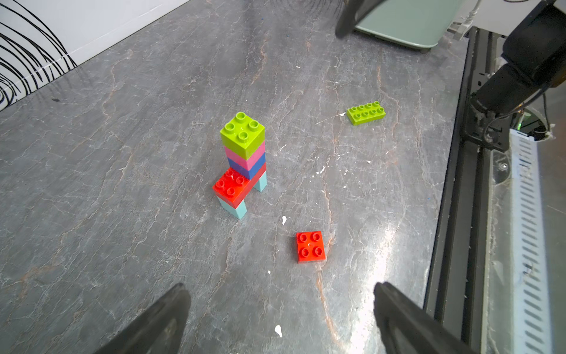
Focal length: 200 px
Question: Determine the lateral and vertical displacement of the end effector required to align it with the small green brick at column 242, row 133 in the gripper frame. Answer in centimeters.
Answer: Go 3.6 centimeters left and 3.9 centimeters up.

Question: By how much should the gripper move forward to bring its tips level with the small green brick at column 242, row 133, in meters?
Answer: Looks like 0.122 meters.

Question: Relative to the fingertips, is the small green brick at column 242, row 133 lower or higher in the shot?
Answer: In the shot, the small green brick at column 242, row 133 appears higher than the fingertips.

